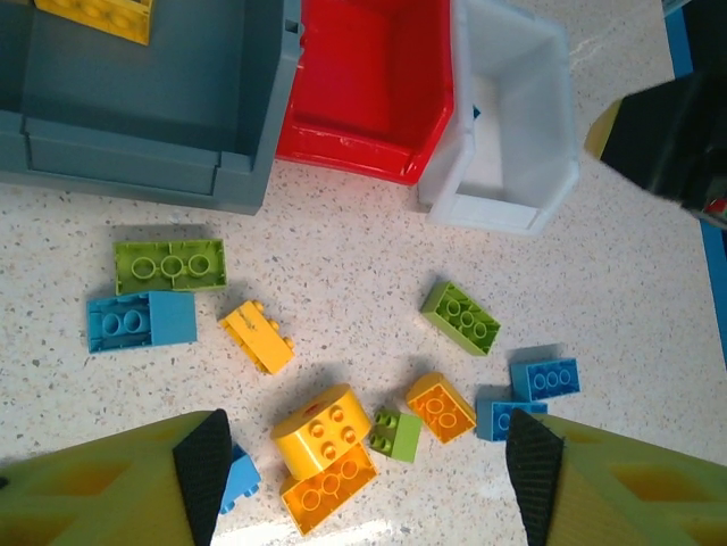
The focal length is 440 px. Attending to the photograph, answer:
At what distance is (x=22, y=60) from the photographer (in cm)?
26.4

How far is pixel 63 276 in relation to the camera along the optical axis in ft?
0.87

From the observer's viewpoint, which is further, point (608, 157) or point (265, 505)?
point (265, 505)

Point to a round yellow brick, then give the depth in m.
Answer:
(324, 431), 0.277 m

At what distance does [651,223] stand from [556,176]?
9.30 inches

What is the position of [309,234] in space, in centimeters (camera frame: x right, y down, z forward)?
(-4.1, -2.9, 33.8)

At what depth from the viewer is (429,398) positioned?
1.092 feet

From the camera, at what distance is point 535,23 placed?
1.231 ft

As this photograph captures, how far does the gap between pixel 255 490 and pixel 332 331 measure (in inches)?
4.67

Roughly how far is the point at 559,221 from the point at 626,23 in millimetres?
334

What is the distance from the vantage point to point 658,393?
491 mm

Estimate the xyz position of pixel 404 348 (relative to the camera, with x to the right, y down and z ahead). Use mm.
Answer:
(34, 62, 359)

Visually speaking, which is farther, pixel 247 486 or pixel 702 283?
pixel 702 283

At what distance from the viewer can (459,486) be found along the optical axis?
0.36 meters

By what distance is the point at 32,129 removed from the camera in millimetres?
218

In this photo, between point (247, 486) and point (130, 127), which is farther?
point (130, 127)

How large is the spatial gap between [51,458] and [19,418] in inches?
9.20

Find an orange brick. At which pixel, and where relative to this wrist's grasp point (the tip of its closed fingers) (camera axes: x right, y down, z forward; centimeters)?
[329, 486], offset (-2.4, 11.0, 20.4)

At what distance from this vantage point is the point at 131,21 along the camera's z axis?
0.28 metres
